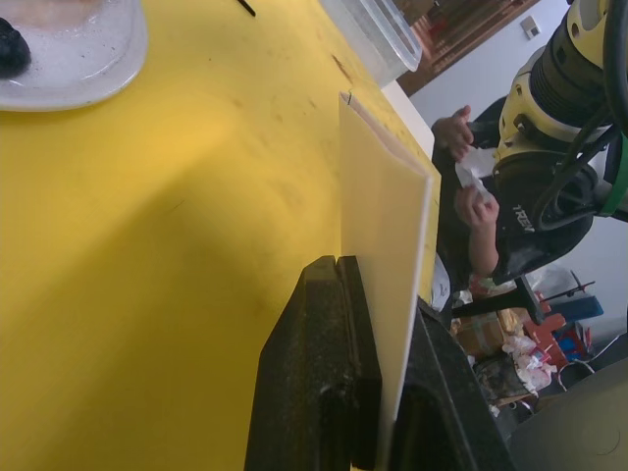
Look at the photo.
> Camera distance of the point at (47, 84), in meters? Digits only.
0.099
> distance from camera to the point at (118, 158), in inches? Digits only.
4.6
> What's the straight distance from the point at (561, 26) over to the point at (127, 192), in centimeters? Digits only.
22.6
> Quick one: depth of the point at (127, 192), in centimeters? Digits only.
11.3
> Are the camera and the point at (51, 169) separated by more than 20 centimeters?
no
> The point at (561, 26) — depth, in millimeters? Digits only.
200
